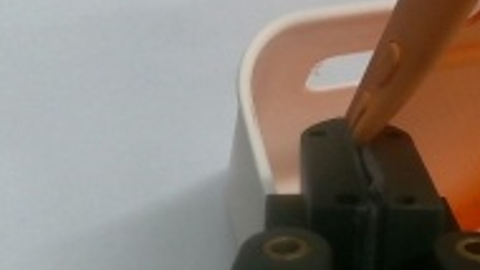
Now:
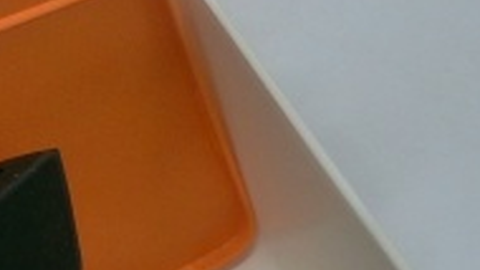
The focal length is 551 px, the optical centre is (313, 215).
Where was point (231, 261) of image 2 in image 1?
out of view
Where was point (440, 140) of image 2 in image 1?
out of view
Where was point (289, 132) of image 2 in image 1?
out of view
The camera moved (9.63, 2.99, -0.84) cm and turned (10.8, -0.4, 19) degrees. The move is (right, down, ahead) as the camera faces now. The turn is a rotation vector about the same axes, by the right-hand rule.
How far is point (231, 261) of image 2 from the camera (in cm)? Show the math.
In image 1: out of view, so can't triangulate
Estimated depth ≈ 21.8 cm
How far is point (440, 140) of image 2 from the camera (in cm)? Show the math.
In image 1: out of view, so can't triangulate
Estimated depth ≈ 26.2 cm
